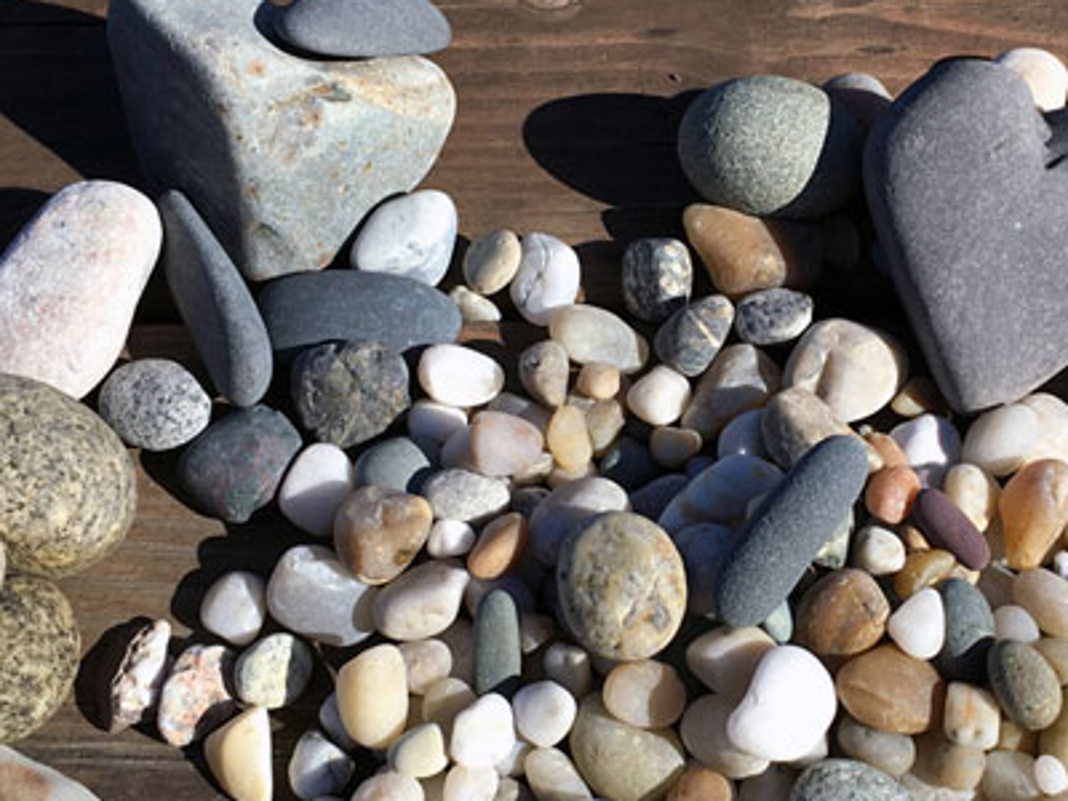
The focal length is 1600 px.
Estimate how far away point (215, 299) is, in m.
0.30
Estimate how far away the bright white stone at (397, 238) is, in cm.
32.5
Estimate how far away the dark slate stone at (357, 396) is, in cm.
31.0
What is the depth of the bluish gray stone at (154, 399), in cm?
30.8
